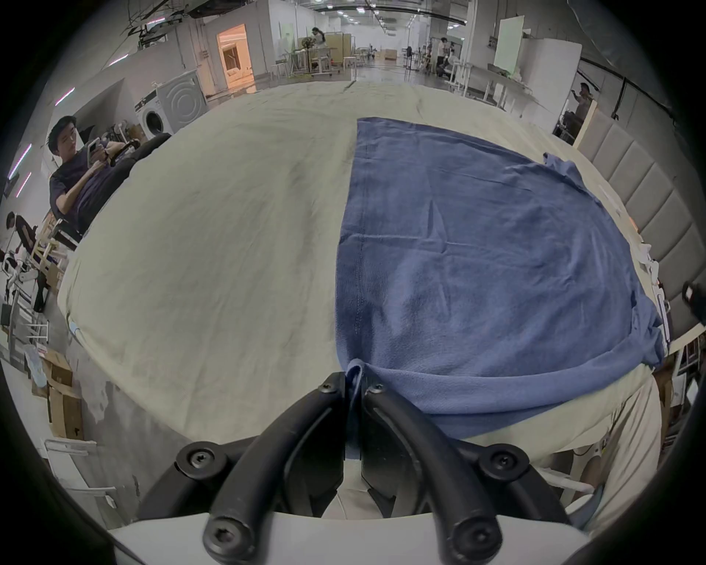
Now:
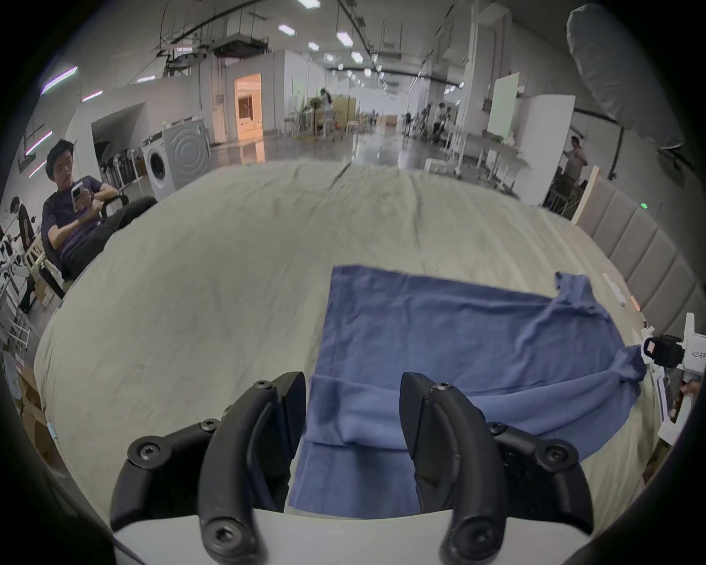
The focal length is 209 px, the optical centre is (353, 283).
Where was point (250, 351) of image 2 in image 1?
[325, 165]
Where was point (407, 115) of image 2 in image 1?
[408, 49]
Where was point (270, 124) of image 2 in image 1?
[260, 69]
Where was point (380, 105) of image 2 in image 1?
[377, 41]
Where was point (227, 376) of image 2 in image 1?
[302, 184]
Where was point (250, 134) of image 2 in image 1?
[239, 82]
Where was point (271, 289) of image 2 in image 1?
[332, 132]
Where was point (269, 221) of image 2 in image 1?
[306, 105]
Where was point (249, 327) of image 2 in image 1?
[318, 153]
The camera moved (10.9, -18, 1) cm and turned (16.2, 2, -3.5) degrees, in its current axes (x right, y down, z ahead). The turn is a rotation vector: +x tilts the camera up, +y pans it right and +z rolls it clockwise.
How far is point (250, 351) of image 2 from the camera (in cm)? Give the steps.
In image 1: (325, 165)
Lens distortion: too large to triangulate
Depth by eye ~ 26.6 cm
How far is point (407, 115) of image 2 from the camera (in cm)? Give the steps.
In image 1: (408, 49)
Lens distortion: too large to triangulate
Depth by eye ~ 529.2 cm
